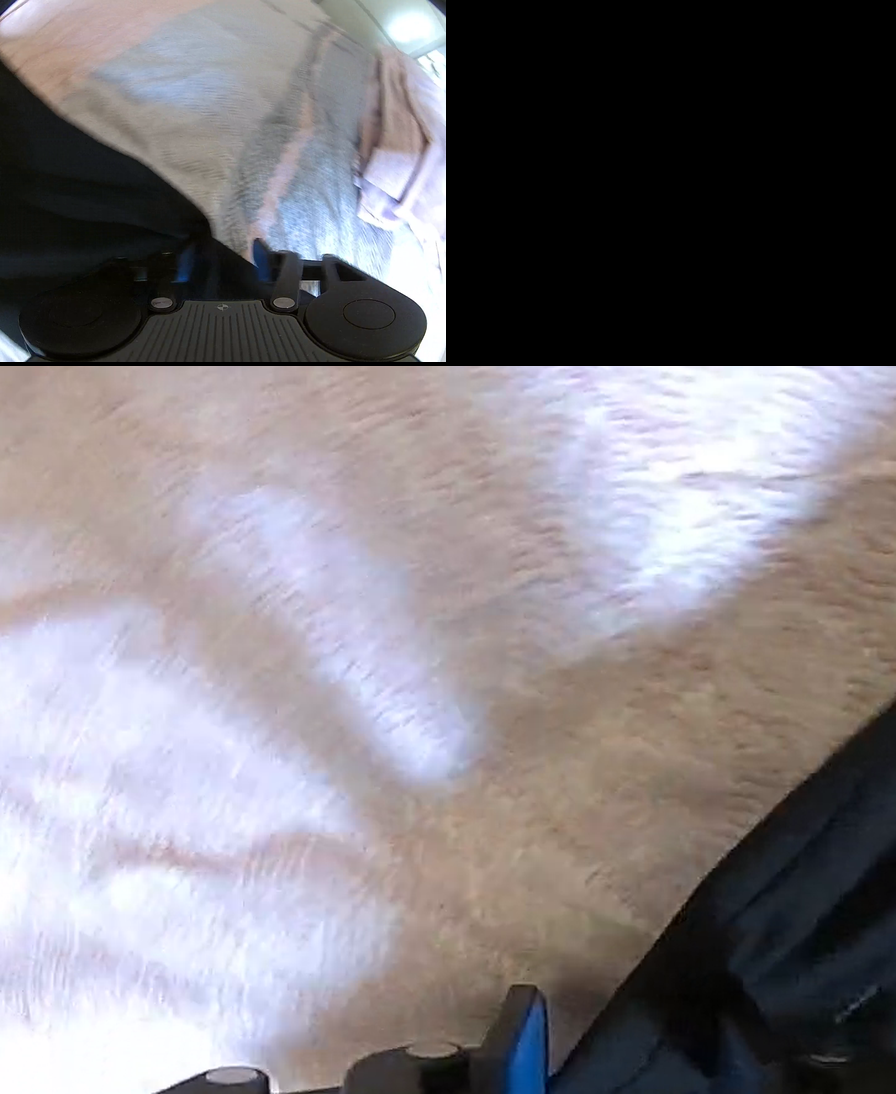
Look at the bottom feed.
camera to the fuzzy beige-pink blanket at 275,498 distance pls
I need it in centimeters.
17.9 cm
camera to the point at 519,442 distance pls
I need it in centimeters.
16.1 cm
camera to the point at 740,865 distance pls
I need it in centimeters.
14.3 cm
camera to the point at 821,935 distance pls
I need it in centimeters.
14.1 cm
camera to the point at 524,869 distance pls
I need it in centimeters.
16.5 cm
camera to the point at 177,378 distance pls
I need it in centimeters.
18.7 cm
